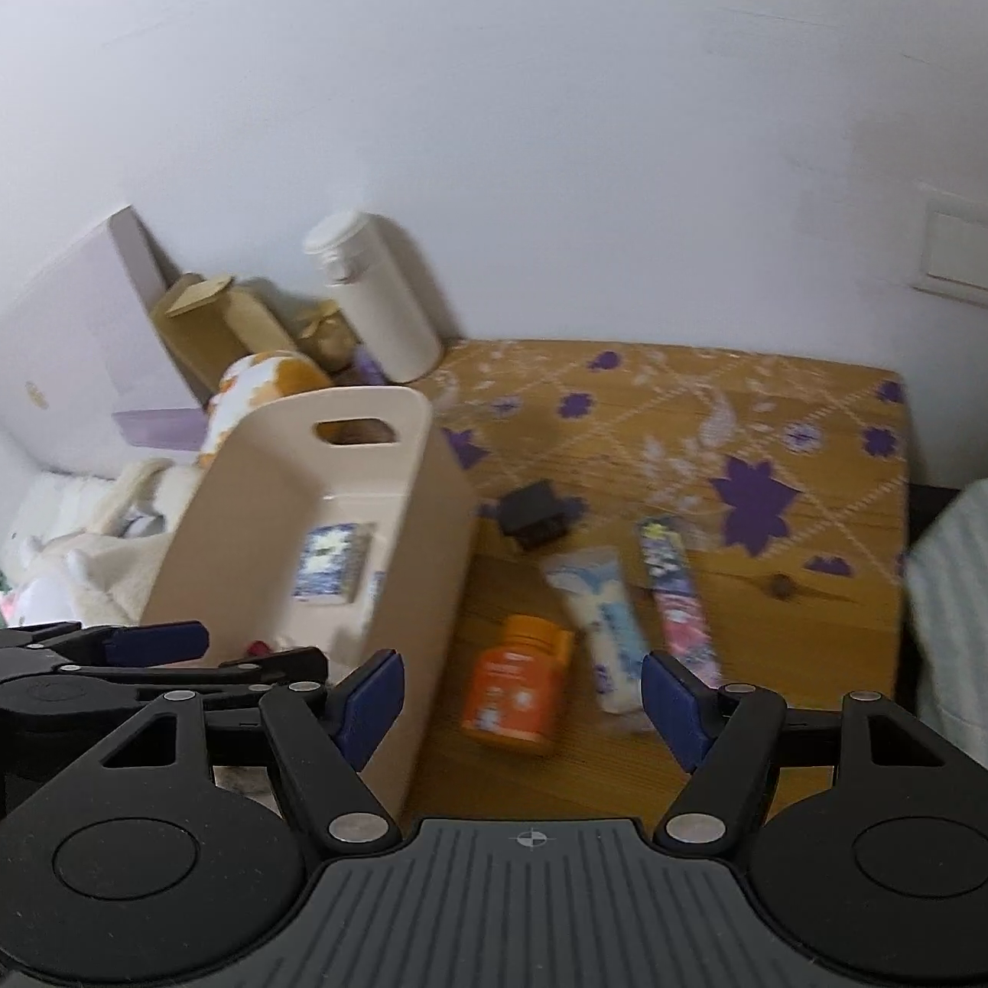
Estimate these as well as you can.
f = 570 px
[request] Starting at the black block at (534,515) in the picture, which direction, right or left, leads horizontally to the white cylindrical flask?
[reply] Left
[request] Sweeping the gripper from the image's right edge toward its left edge, which object does it meet first, the white cylindrical flask or the black block at (534,515)?
[reply] The black block
[request] Cropping in from just one edge, from which edge, top or bottom, would the black block at (534,515) survive longer than the orange bottle at (518,683)?
[reply] Bottom
